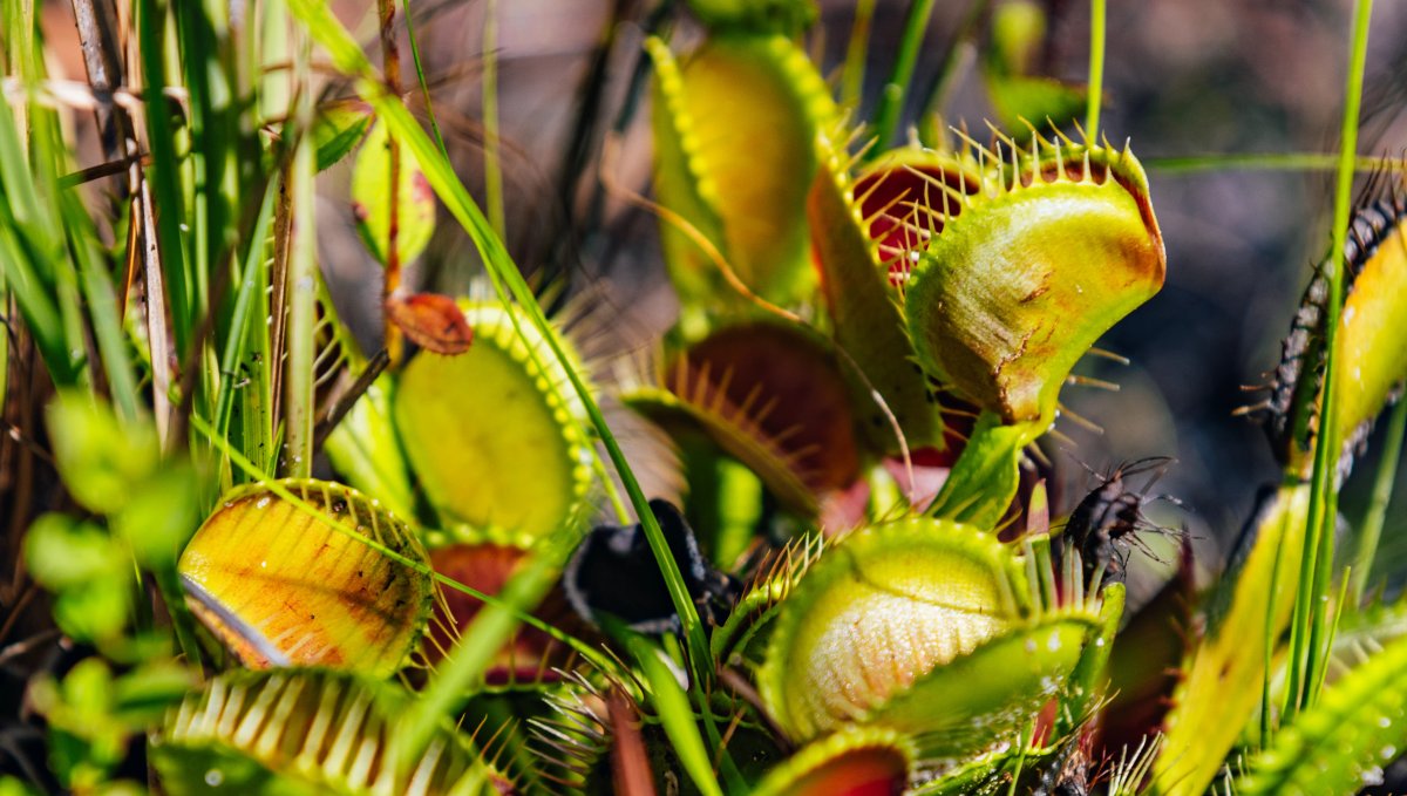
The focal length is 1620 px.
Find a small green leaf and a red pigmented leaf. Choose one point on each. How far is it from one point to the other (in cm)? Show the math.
Small green leaf: pixel (381, 199), depth ≈ 14.6 cm
Red pigmented leaf: pixel (430, 322), depth ≈ 13.9 cm
Gap in the image plane ≈ 1.3 cm
Depth gap = 14.6 − 13.9 = 0.7 cm
Total distance = √(gap in the image plane² + depth gap²) = √(1.3² + 0.7²) = 1.5 cm
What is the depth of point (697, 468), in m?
0.153
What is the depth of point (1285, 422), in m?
0.136
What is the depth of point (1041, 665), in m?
0.110
